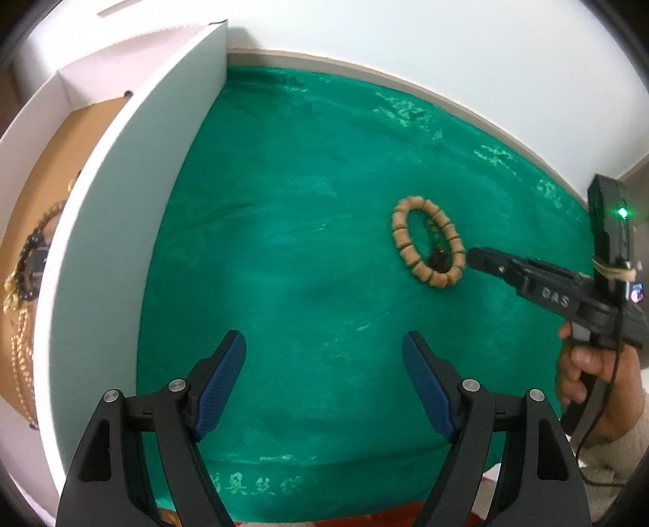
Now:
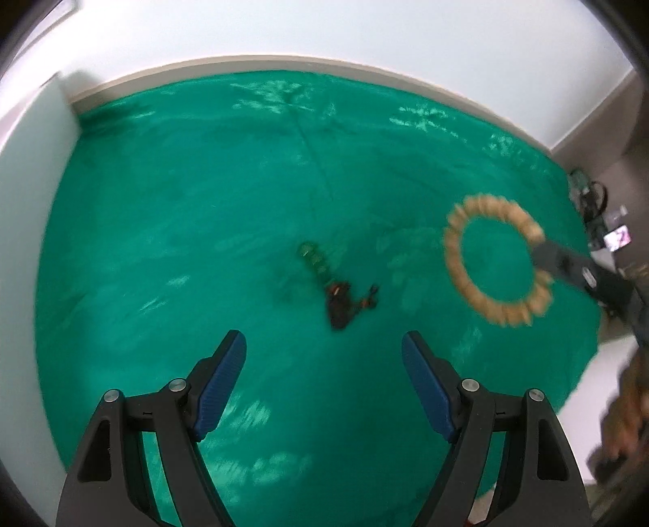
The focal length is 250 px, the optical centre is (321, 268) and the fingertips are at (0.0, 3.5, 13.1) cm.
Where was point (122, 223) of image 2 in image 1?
[289, 164]
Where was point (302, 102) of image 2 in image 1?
[422, 123]
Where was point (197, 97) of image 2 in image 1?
[347, 93]
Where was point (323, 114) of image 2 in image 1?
[434, 136]
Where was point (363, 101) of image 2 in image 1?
[459, 134]
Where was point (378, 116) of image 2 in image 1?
[467, 147]
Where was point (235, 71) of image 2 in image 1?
[379, 83]
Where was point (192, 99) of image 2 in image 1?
[342, 93]
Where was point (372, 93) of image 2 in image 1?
[466, 129]
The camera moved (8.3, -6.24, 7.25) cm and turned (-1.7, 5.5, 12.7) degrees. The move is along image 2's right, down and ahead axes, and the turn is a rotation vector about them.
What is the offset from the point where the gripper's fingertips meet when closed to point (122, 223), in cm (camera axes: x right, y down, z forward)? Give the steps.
In image 1: (289, 164)
Lens distortion: too large to triangulate
Estimated depth ~ 14.9 cm
Right of the camera ~ -15.8 cm
Down from the camera ~ -3.6 cm
Offset = (right, down, depth) - fingertips = (-15.8, -3.6, 14.9) - (0.0, 3.5, 13.1) = (-15.8, -7.1, 1.8) cm
Between the fingers? no
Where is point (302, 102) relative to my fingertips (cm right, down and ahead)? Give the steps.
In image 1: (422, 123)
Lens distortion: too large to triangulate
Estimated depth ~ 21.8 cm
Right of the camera ~ -2.0 cm
Down from the camera ~ -17.3 cm
Offset = (right, down, depth) - fingertips = (-2.0, -17.3, 21.8) - (0.0, 3.5, 13.1) = (-2.0, -20.8, 8.7) cm
Between the fingers? no
